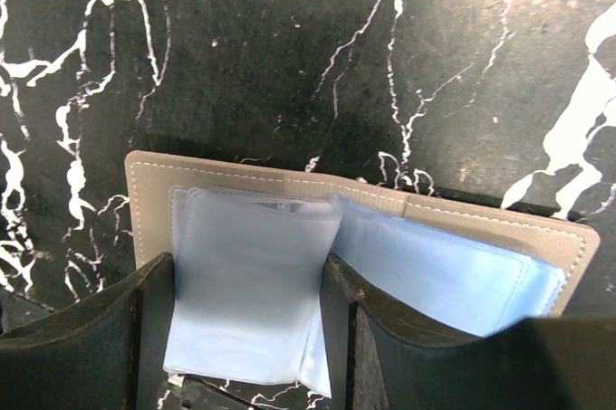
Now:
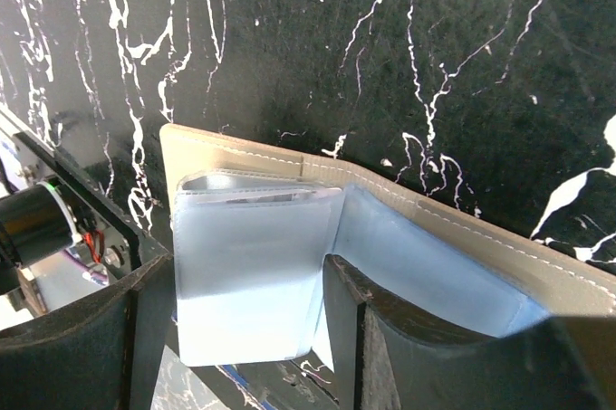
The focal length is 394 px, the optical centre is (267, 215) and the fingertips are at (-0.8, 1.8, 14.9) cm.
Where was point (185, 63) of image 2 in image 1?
[104, 85]
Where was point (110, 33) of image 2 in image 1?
out of view
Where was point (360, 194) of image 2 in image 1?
[344, 204]
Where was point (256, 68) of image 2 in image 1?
[211, 91]
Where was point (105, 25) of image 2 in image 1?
out of view
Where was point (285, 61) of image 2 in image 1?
[249, 85]
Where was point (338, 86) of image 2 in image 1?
[312, 110]
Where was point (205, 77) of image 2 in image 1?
[134, 101]
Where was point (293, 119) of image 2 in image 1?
[256, 144]
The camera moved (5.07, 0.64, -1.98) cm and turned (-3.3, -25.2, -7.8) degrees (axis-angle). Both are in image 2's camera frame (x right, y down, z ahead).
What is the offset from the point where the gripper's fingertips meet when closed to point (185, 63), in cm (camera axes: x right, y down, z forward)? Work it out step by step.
Match in image 1: (104, 85)
Lens distortion: small
With the camera's turn undone = (104, 85) rotated by (3.3, 25.2, 7.8) degrees = (303, 60)
Parallax in x = 303 - 185 = 118 px
Pixels from centre = 303 - 267 = 36 px
Depth = (focal length * move right - pixels from centre * move ahead) / parallax = (394 * 5.07 - 36 * (-1.98)) / 118 = (1997.58 - (-71.28)) / 118 = 2068.86 / 118 = 17.5 cm
Right of the camera = (x - centre x) * depth / focal length = (185 - 267) * 17.5 / 394 = -3.6 cm
Down from the camera = (y - centre y) * depth / focal length = (63 - 215) * 17.5 / 394 = -6.8 cm
From the fingertips = (right, down, depth) - fingertips = (-3.6, -6.8, 17.5) - (-0.8, 1.8, 14.9) = (-2.8, -8.6, 2.6) cm
Between the fingers? no
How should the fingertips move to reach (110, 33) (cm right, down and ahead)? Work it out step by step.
Match in image 1: out of view, so can't triangulate
Estimated depth: about 20.4 cm
Right of the camera: about -8.2 cm
Down from the camera: about -9.6 cm
From the fingertips = (right, down, depth) - fingertips = (-8.2, -9.6, 20.4) - (-0.8, 1.8, 14.9) = (-7.4, -11.4, 5.5) cm
Between the fingers? no
